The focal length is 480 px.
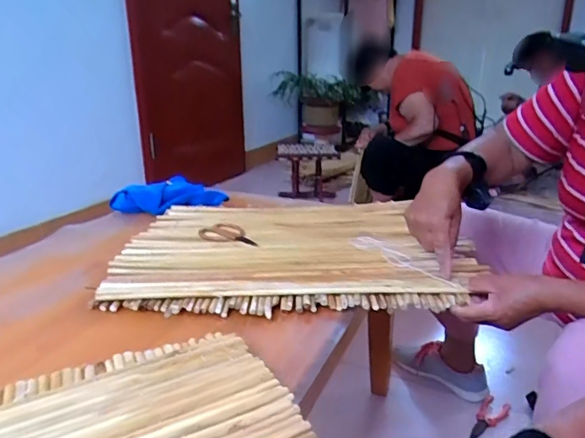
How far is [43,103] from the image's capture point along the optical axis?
1.926 metres

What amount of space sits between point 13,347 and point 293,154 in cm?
158.3

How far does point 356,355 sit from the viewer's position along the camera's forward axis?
1165 mm

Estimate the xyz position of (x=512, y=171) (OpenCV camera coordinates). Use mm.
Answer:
(375, -81, 821)

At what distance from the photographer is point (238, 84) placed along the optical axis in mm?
2565

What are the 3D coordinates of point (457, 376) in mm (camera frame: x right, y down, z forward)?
(364, 349, 1063)

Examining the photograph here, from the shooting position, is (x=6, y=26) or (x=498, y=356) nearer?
(x=498, y=356)

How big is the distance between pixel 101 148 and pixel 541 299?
1850 mm

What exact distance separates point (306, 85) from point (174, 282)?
200.2 centimetres

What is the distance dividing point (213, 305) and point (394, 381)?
0.643m

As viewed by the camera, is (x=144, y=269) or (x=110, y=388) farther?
(x=144, y=269)

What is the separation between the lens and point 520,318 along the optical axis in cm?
59.8

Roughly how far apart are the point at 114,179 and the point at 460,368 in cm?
159.2

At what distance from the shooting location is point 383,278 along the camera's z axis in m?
0.679

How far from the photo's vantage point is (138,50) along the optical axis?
1939 mm

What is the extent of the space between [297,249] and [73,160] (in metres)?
1.558

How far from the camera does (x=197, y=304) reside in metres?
0.637

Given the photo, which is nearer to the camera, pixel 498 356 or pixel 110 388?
pixel 110 388

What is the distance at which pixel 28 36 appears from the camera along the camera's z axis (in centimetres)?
181.9

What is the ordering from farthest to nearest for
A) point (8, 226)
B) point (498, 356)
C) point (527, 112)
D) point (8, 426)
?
point (8, 226) → point (498, 356) → point (527, 112) → point (8, 426)

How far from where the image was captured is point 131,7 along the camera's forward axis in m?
1.797

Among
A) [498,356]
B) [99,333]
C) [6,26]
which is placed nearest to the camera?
[99,333]

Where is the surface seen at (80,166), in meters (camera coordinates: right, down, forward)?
(-0.887, -0.220, 2.013)
